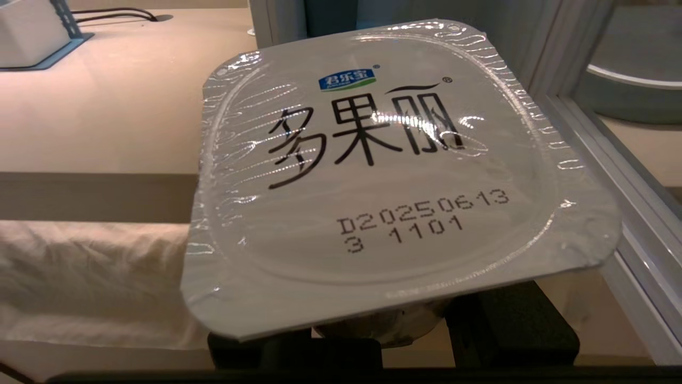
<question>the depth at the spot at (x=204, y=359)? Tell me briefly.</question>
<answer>Somewhere near 822 mm.</answer>
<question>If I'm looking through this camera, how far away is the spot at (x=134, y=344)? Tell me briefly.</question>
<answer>Approximately 778 mm.</answer>
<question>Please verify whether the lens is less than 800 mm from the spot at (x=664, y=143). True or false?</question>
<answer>True.</answer>
